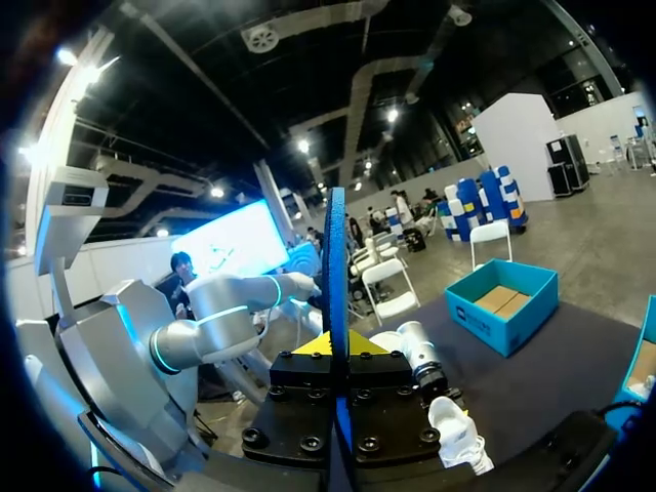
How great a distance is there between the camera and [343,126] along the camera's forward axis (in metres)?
5.48

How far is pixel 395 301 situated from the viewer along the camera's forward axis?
203.3cm

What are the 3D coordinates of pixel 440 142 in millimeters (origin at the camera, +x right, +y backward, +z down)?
(3127, -5764, -3490)

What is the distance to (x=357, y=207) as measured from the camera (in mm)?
6608

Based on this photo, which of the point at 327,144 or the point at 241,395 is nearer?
the point at 241,395

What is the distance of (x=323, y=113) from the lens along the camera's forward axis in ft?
15.41

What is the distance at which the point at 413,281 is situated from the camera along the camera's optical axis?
3400 mm

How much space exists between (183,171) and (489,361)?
6.07 meters

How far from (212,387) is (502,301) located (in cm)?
312.3

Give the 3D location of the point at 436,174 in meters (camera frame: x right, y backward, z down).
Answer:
(2.974, -6.092, -2.455)

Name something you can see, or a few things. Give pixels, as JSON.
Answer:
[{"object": "insole", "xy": [335, 257]}]

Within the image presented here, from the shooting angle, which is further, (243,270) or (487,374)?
(243,270)

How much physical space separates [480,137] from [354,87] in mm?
3889

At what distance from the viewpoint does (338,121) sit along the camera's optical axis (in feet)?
17.03

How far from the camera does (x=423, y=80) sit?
14.057 ft

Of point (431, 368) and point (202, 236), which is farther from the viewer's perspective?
point (202, 236)

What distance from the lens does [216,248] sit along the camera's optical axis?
1714mm

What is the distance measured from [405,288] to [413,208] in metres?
3.80
